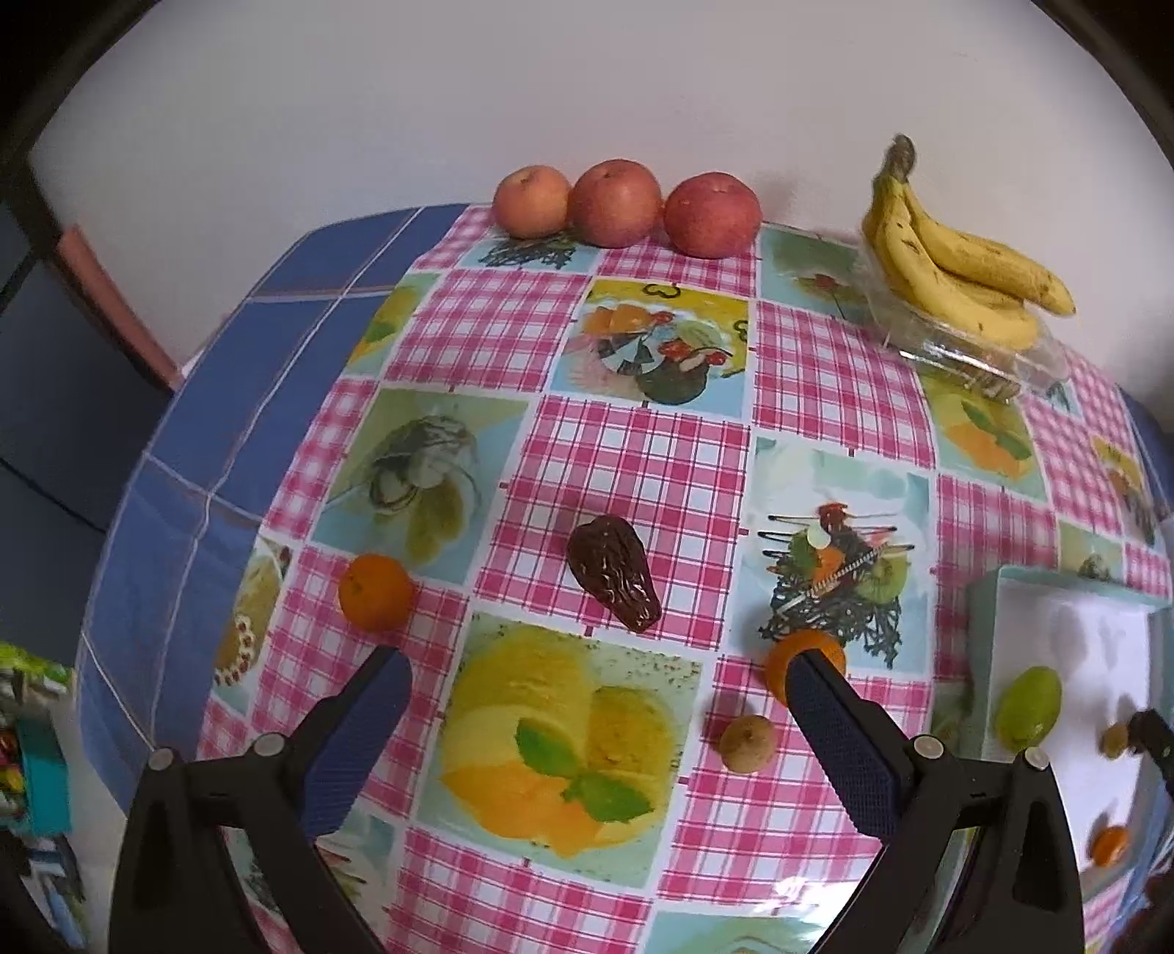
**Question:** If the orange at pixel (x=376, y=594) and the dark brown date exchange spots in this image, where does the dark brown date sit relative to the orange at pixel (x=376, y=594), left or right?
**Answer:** Left.

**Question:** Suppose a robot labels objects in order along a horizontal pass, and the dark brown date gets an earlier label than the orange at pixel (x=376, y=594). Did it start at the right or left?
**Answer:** Right.

